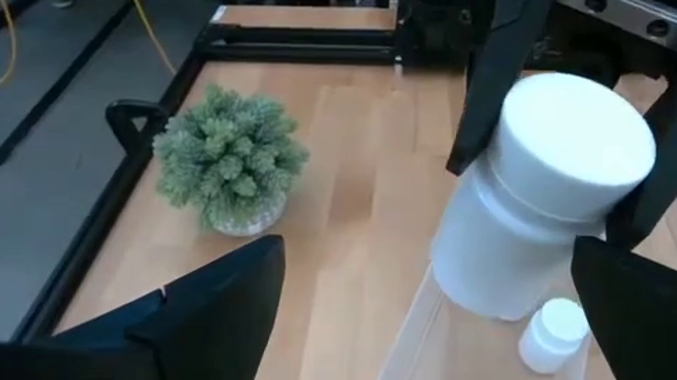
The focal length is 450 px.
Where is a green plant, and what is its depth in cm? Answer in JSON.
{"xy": [232, 159], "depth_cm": 39.9}
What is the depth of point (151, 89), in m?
2.06
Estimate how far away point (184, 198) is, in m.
0.41
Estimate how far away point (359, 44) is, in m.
0.71
